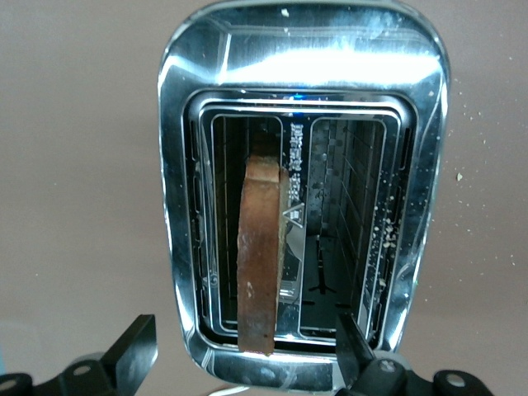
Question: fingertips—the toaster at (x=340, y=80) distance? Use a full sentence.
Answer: The gap from the gripper tips to the toaster at (x=340, y=80) is around 12.8 centimeters.

